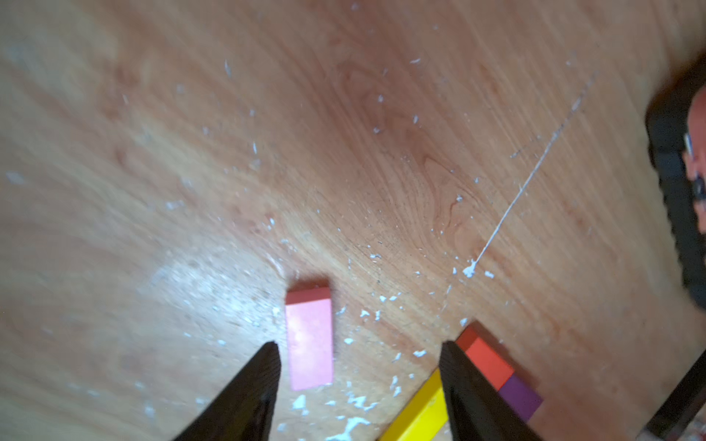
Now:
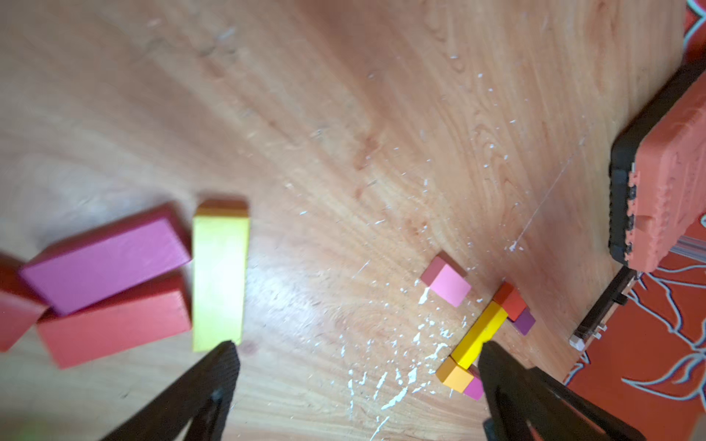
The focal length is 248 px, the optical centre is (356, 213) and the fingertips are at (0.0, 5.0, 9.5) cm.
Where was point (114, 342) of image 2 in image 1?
out of view
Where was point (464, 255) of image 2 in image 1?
[367, 274]
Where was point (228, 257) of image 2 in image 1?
out of view
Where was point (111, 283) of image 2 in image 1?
out of view
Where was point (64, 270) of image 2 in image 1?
out of view
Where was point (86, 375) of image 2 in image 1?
out of view
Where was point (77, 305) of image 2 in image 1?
out of view
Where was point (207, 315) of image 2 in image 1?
out of view
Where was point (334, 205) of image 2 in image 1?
[75, 171]
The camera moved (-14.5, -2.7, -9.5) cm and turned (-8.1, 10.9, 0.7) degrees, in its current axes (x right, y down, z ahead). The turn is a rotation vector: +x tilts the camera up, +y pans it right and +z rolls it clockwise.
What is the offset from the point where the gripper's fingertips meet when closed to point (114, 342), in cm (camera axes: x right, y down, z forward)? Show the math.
In image 1: out of view, so can't triangulate
Depth by eye ≈ 13.7 cm
Right of the camera ≈ -13.4 cm
Down from the camera ≈ 6.7 cm
From the fingertips = (right, down, depth) - fingertips = (-13.4, 6.7, 13.7) - (0.0, 5.0, 9.5) = (-13.4, 1.7, 4.2) cm
If I closed now, would that point be between the fingertips? no
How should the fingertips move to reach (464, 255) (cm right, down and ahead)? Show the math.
In image 1: (367, 274)
Lens distortion: small
Corrected for the turn = (367, 274) rotated by (8.1, -10.9, -0.7) degrees = (320, 238)
Parallax in x = 320 - 464 = -144 px
Pixels from centre = 320 - 356 = -36 px
Depth = (focal length · move right - pixels from centre · move ahead) / parallax = (248 · (-14.5) - (-36) · (-9.5)) / (-144) = (-3596 - 342) / (-144) = -3938 / (-144) = 27.3 cm
Right of the camera ≈ 11.9 cm
Down from the camera ≈ 4.3 cm
From the fingertips = (right, down, depth) - fingertips = (11.9, 4.3, 27.3) - (0.0, 5.0, 9.5) = (11.9, -0.7, 17.8) cm
If I closed now, would that point be between the fingertips? no
